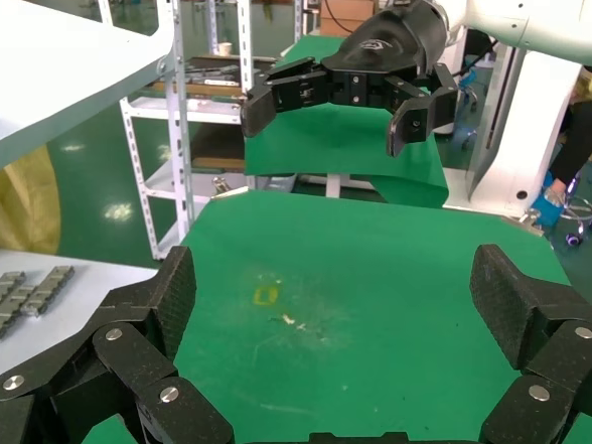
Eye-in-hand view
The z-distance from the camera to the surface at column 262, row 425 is 44 cm.
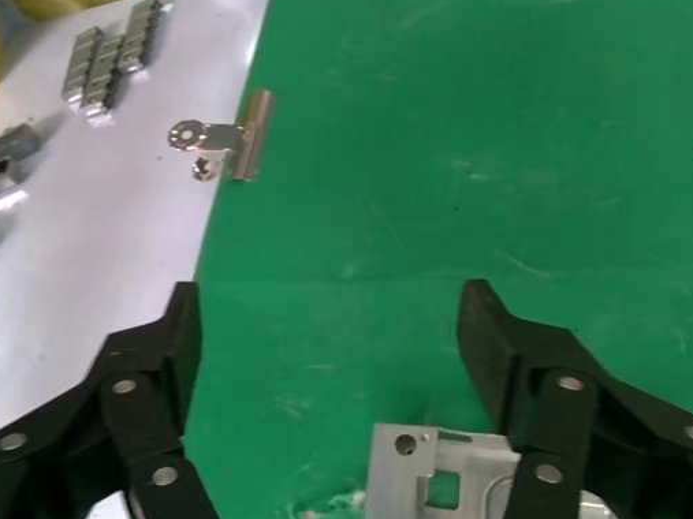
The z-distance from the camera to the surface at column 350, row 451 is 26 cm.
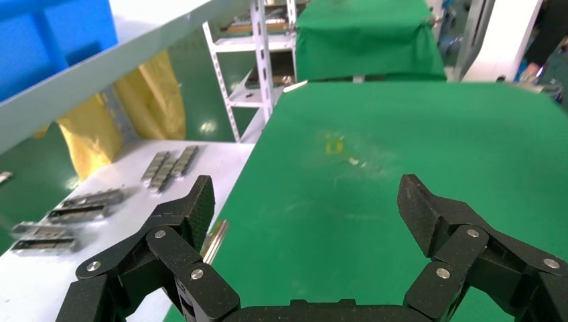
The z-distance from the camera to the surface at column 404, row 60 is 130 cm.
